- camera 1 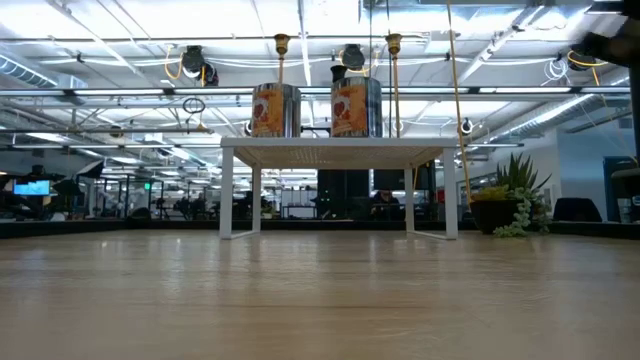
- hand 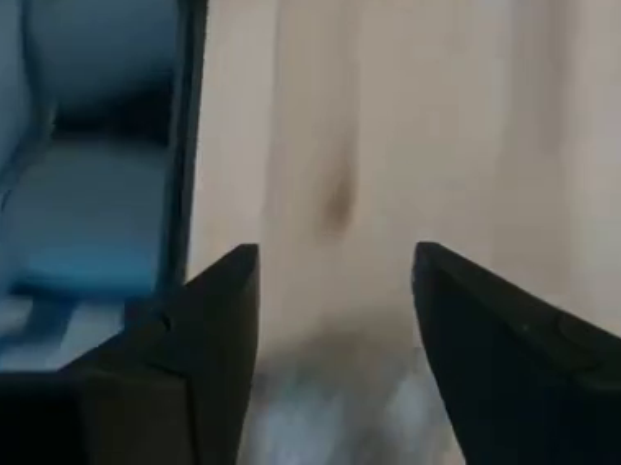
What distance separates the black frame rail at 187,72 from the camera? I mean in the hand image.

30.7 cm.

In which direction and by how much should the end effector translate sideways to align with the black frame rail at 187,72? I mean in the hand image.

6.6 cm to the left.

